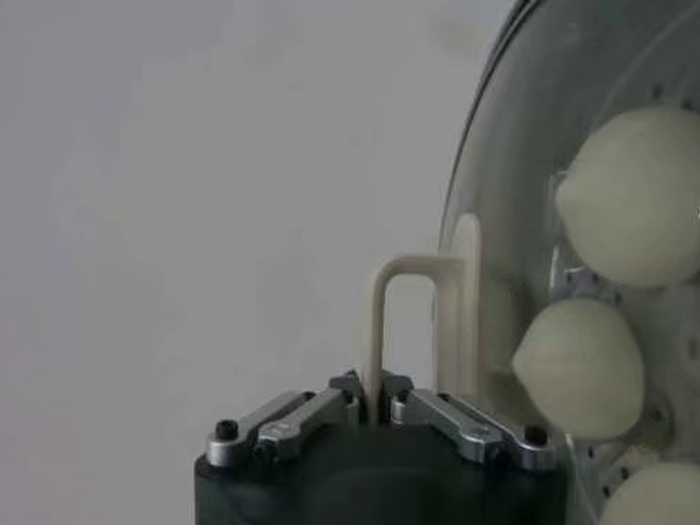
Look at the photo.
Q1. Quick check: how far is point (184,390) from point (398,106)? I need it in m. A rough figure will do.
A1. 0.39 m

Q2. Quick check: how far is point (54,428) from point (164,498)? I need it in m. A rough figure will do.
A2. 0.14 m

Q3. Quick check: how far is point (109,430) from point (208,100)? I need it in m. A rough figure will do.
A3. 0.37 m

Q4. Could you estimate how far point (191,371) is from the camera? I need it in m. A rough figure will do.
A4. 0.50 m

Q5. what is distance of point (54,428) to the camera
I need it in m. A rough figure will do.
A5. 0.48 m

